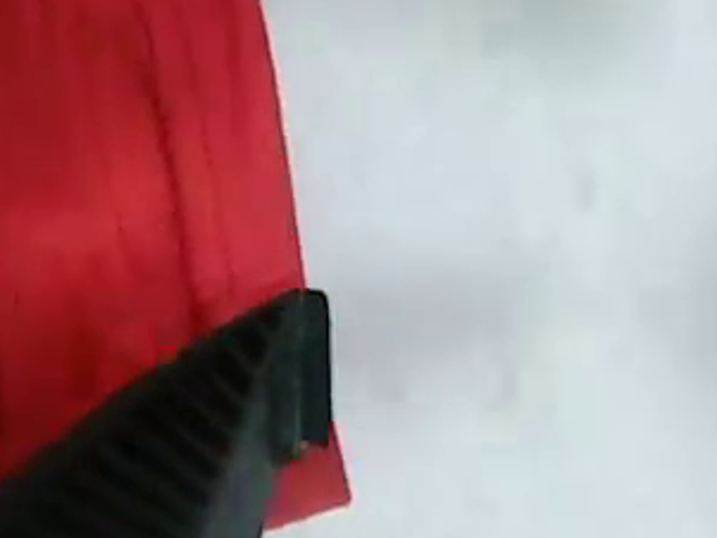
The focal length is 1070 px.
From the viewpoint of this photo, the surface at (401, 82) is 15.1 cm away.
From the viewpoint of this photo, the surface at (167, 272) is 15.9 cm away.
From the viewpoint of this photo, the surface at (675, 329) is 16.8 cm away.
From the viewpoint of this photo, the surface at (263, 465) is 12.0 cm away.
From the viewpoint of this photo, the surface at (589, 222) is 16.0 cm away.
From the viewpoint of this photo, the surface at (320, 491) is 18.4 cm away.
